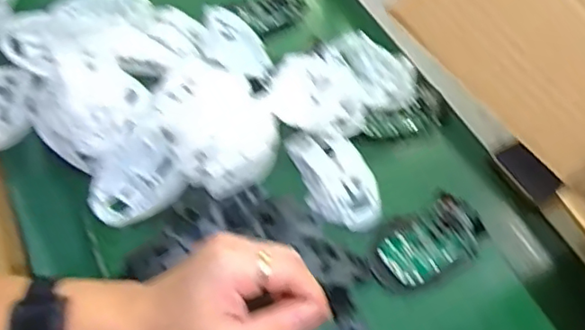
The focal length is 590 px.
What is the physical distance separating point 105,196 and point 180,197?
0.067 metres

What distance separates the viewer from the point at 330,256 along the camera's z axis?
1.657 feet

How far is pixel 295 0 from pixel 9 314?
48.9 centimetres

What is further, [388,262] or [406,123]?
[406,123]

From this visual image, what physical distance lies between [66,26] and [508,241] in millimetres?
517

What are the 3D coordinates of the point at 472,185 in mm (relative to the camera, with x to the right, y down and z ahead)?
(191, 22, 628)

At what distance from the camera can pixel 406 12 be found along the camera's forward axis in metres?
0.374

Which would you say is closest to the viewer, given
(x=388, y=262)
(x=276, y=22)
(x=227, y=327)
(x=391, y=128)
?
(x=227, y=327)

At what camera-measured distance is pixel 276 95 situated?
0.563m

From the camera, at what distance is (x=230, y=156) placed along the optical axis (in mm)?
527

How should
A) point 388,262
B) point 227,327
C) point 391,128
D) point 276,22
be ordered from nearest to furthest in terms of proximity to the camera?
point 227,327
point 388,262
point 391,128
point 276,22

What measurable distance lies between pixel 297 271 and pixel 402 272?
17.1 centimetres

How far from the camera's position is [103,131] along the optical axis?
0.532m

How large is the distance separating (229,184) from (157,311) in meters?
0.183

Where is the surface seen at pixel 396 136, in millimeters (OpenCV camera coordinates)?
(109, -30, 620)

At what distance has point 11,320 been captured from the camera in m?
0.372

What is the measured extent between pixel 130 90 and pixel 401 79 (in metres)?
0.275

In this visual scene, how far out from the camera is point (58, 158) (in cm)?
55.6

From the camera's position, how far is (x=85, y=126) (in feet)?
1.717

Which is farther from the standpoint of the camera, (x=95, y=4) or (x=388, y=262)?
(x=95, y=4)

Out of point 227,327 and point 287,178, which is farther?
point 287,178

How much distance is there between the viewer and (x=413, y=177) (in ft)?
2.036

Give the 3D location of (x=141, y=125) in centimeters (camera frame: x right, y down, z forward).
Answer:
(-14.3, -3.7, 55.9)
